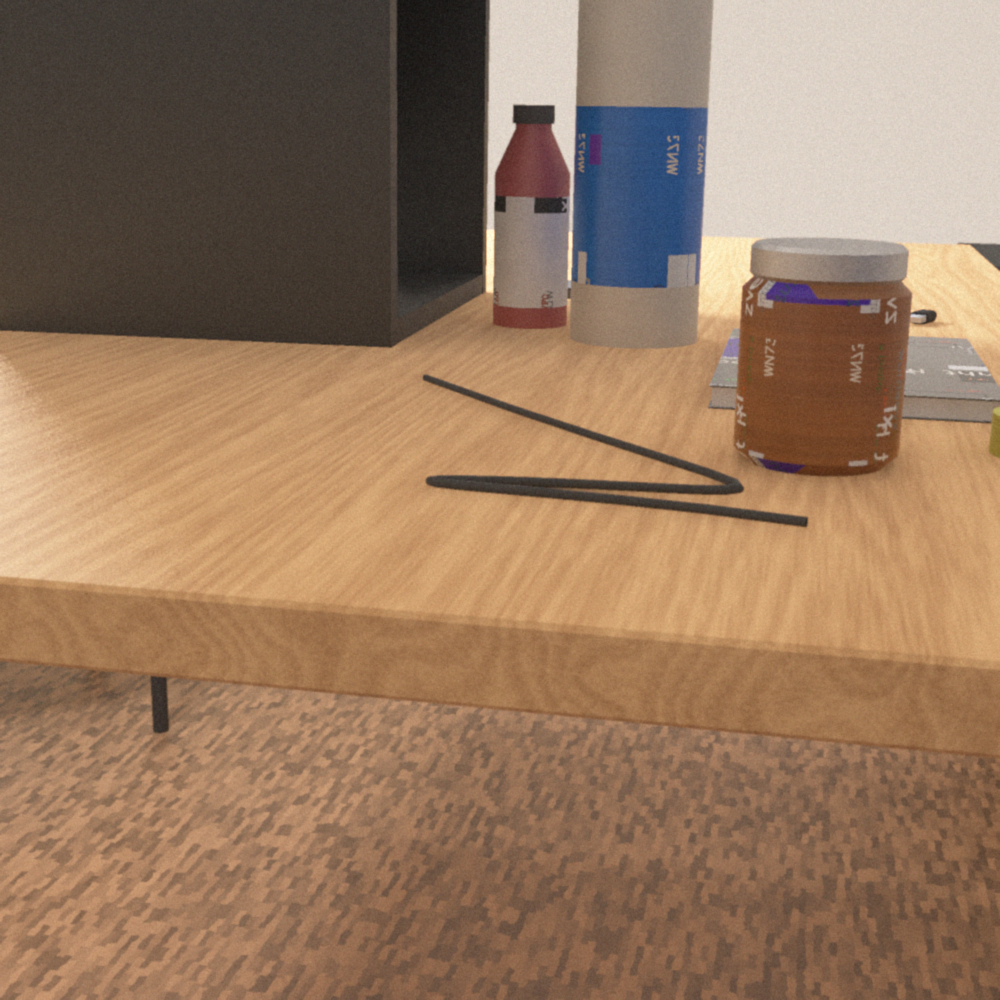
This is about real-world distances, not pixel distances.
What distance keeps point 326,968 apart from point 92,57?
128.4 cm

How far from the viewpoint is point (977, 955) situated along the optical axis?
193.6 centimetres

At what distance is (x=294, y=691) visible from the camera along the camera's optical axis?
278.0 centimetres

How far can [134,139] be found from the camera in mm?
963

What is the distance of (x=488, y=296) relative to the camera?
4.080 feet

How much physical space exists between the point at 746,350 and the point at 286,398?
267 millimetres

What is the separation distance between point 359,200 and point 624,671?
0.571 metres

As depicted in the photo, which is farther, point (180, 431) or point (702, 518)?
point (180, 431)

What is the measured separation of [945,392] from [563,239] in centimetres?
36.7

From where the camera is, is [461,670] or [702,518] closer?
[461,670]

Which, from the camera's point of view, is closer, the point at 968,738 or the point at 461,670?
the point at 968,738

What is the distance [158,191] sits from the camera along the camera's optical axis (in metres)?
0.969

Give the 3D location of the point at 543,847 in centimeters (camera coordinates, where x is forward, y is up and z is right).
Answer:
(220.4, -51.9, 6.5)

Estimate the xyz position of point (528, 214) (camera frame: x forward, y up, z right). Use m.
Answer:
(1.039, 0.201, 0.020)

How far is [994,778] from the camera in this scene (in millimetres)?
2458

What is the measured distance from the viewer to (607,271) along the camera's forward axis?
971 mm

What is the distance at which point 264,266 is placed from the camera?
968 mm

